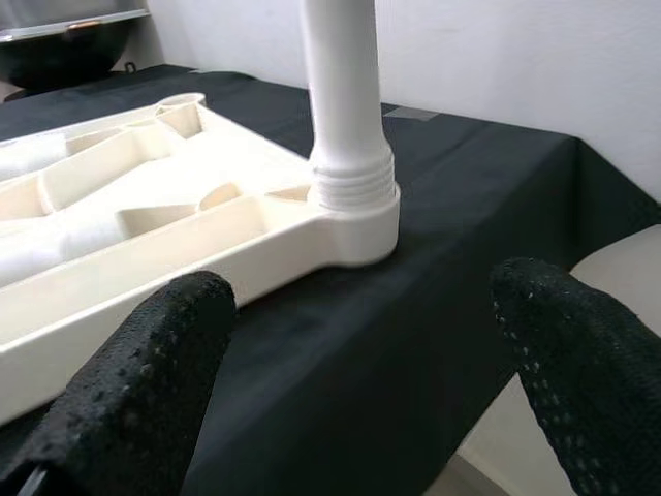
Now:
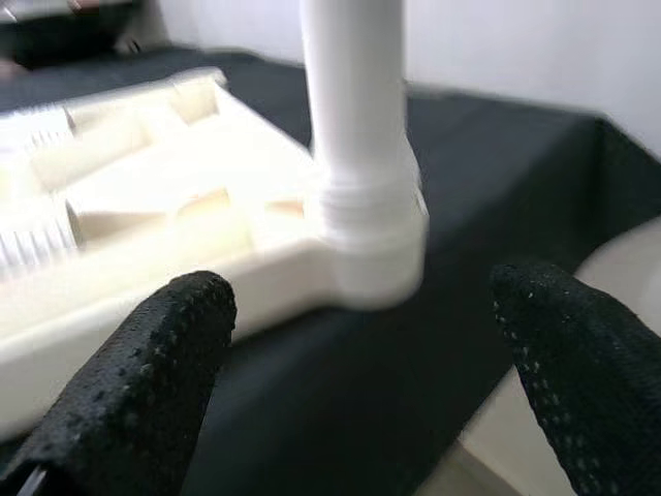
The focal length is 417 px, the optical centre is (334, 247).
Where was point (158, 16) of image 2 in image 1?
[154, 37]
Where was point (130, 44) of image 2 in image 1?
[127, 66]
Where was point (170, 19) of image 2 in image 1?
[166, 40]
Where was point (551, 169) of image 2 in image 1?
[531, 190]
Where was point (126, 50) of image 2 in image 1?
[123, 71]
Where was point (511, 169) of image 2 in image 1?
[493, 191]
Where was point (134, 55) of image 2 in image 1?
[131, 75]
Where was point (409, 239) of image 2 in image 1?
moved
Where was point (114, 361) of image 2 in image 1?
on the gripper
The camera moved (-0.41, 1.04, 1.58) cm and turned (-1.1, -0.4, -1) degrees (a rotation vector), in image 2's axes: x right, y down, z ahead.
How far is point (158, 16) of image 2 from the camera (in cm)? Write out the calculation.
Same point in image 1: (154, 37)
Lens distortion: small
Without the rotation = (154, 37) rotated by (1.1, 0.4, 1) degrees = (159, 24)
Parallax in y = 24 − 16 = 8 px, too small to triangulate
Depth ≈ 85.8 cm
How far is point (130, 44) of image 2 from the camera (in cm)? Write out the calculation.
Same point in image 1: (127, 66)
Lens distortion: small
Without the rotation = (127, 66) rotated by (1.1, 0.4, 1) degrees = (132, 53)
Parallax in y = 53 − 44 = 9 px, too small to triangulate
Depth ≈ 86.3 cm
